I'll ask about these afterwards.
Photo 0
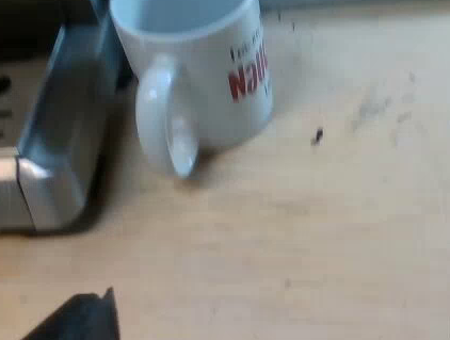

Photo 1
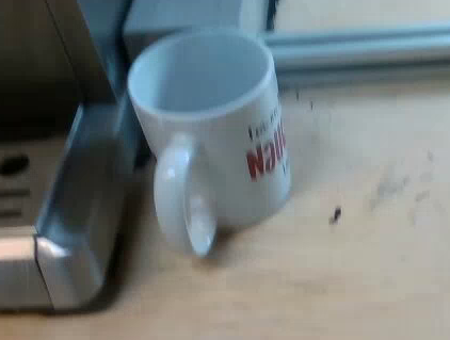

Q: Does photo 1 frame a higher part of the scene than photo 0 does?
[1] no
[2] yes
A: 2
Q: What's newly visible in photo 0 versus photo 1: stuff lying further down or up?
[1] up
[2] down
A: 2
